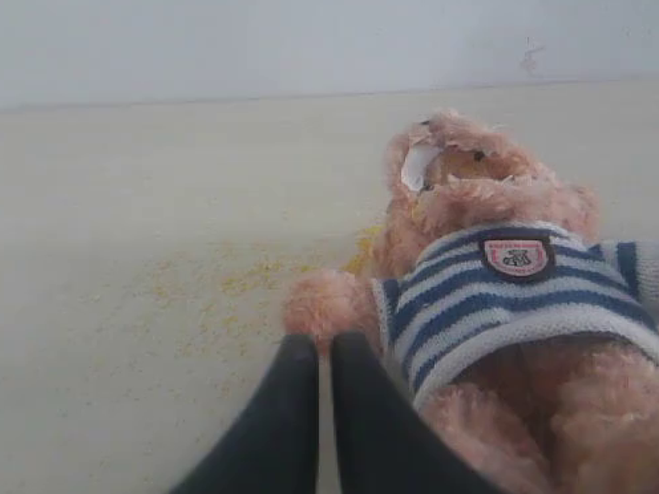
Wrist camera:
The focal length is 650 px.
point (27, 214) z-depth:
508mm
range point (367, 136) to point (27, 214):
287mm
point (100, 368)-point (283, 164) closer to camera:
Point (100, 368)
Euclidean point (142, 23)–point (443, 290):
571mm
point (355, 118) depth:
610mm
point (367, 136) to point (443, 290) depth separation:
456mm
estimated 3D distance, point (100, 368) to point (283, 164):
241mm
point (142, 23) depth value:
611mm
